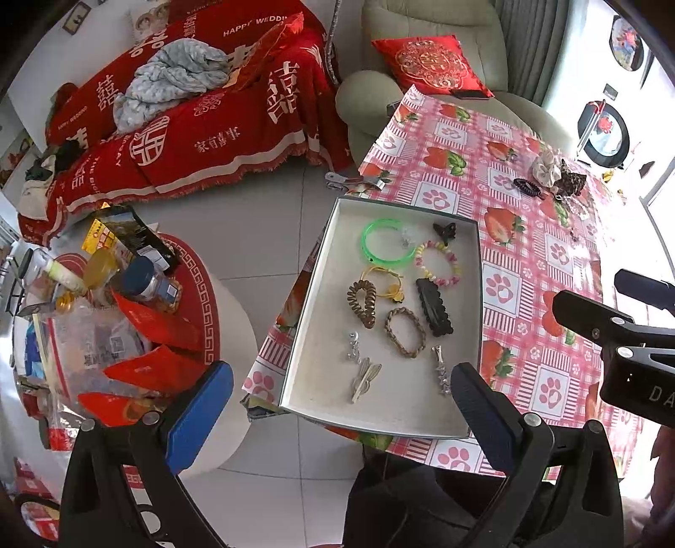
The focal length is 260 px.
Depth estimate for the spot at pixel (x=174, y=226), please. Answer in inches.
Close to 43.7 inches.
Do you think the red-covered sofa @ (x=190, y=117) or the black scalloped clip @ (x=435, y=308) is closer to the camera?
The black scalloped clip is closer.
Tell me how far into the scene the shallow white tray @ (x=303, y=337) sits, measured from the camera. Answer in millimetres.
Close to 306 millimetres.
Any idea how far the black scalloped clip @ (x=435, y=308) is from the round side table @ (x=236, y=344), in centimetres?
Around 49.2 centimetres.
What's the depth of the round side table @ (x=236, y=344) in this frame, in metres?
About 0.604 metres.
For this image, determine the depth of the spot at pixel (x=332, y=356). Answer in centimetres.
30.1 centimetres.
